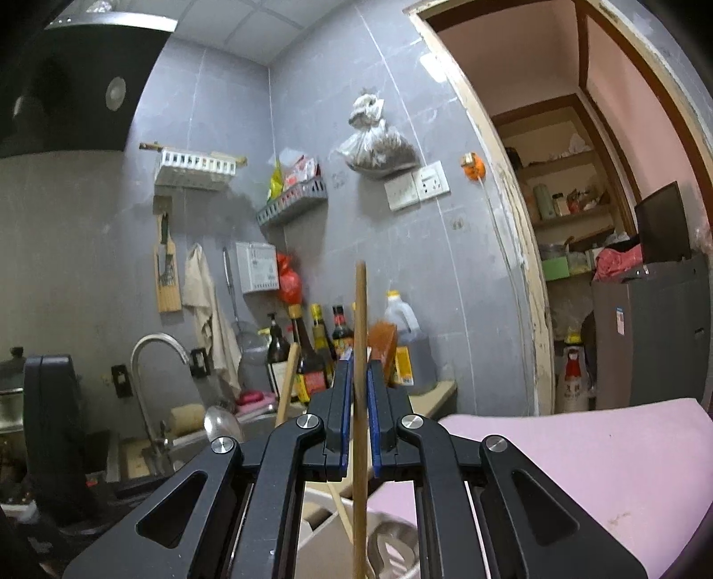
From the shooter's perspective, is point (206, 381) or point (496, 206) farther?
point (206, 381)

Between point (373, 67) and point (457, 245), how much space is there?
2.239 feet

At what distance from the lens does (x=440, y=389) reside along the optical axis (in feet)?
2.01

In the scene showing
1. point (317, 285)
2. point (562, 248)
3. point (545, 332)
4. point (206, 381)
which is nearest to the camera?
point (545, 332)

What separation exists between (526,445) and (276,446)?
0.36 m

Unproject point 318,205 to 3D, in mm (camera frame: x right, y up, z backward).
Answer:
(-117, 309, -877)

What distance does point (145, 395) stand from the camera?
528 millimetres

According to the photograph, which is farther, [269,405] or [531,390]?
[269,405]

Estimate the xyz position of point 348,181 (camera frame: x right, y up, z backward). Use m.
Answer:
(-0.016, 0.355, -0.793)

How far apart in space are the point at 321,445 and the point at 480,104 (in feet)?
2.66

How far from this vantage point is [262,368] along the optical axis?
0.81 meters

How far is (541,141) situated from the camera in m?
1.38

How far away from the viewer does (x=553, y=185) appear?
4.583 feet

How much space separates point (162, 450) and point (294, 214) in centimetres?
81.3

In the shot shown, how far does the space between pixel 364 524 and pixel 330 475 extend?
5.3cm

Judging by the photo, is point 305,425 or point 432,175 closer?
point 305,425

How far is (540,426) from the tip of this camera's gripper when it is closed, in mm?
359

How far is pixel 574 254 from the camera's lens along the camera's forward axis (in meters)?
1.30

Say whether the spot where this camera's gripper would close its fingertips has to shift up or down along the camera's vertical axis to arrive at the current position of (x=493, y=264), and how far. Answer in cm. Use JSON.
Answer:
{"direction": "up", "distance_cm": 11.2}

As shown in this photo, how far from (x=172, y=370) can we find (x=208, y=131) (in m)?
0.83

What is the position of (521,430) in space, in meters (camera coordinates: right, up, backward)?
(0.247, -0.197, -0.313)

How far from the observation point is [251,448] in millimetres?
70

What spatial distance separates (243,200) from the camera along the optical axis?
0.88 m

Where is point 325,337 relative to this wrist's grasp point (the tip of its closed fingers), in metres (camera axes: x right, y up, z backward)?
(-0.084, -0.082, -0.678)

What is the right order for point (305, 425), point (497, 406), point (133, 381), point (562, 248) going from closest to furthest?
point (305, 425)
point (133, 381)
point (497, 406)
point (562, 248)

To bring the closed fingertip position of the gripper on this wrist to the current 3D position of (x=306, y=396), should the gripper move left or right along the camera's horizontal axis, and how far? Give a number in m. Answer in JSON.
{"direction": "left", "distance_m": 0.122}

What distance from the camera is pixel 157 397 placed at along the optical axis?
0.56 metres
